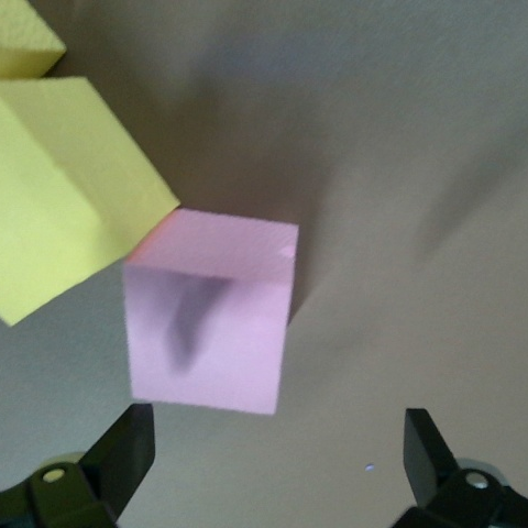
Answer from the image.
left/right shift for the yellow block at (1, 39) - left: 0.09 meters
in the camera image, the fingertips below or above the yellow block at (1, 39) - below
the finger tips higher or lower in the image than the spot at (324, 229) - lower
